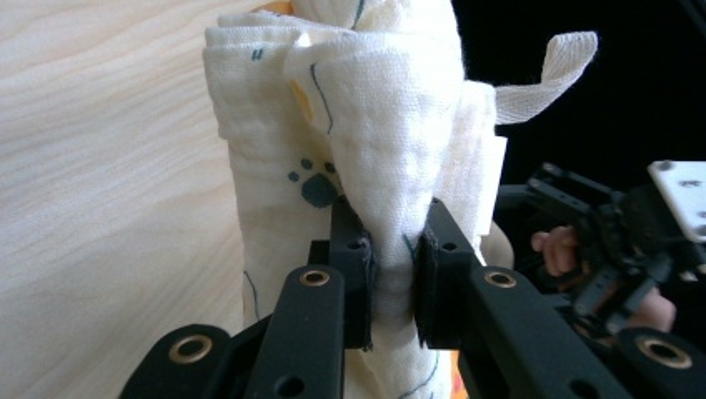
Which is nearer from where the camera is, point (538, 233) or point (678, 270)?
point (678, 270)

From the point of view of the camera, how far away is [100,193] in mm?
162

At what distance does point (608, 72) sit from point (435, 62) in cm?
105.1

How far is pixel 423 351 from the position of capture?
0.310 feet

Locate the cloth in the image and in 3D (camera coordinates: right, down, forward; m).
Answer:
[367,132], at (0.003, -0.015, 0.080)

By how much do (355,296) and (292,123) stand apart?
49 mm

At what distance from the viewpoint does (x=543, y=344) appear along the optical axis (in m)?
0.054

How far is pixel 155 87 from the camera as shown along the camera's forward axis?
211 mm

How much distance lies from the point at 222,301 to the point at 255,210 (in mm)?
84

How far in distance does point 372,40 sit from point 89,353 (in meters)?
0.147

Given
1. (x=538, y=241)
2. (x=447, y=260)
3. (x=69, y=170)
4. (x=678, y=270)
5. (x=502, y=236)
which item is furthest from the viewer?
(x=502, y=236)

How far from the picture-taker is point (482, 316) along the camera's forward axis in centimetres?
6.5

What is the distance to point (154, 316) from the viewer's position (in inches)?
5.97

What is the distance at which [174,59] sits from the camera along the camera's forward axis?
9.08 inches

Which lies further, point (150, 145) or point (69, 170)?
point (150, 145)

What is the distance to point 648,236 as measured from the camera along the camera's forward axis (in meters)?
0.242

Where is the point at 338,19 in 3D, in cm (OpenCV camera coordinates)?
(-0.4, -4.7, 9.4)

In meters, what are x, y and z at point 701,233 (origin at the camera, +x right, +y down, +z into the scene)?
(0.210, 0.020, 0.217)
